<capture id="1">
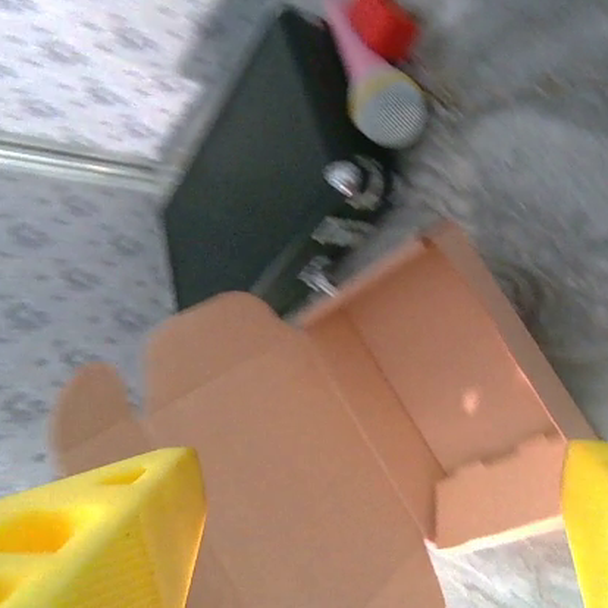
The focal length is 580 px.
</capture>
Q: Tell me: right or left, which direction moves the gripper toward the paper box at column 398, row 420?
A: right
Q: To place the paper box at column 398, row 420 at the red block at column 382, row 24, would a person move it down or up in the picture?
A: up
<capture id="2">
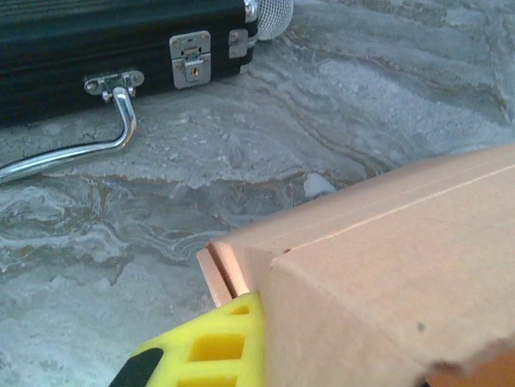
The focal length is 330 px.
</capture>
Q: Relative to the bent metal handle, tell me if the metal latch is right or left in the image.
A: right
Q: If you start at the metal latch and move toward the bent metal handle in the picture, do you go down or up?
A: down
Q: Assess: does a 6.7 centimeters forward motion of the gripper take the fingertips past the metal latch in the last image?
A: nope
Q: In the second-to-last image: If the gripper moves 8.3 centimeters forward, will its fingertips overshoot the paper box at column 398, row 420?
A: nope
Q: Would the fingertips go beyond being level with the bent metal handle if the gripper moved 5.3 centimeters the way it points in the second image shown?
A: nope
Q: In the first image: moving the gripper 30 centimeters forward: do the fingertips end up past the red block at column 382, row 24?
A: nope
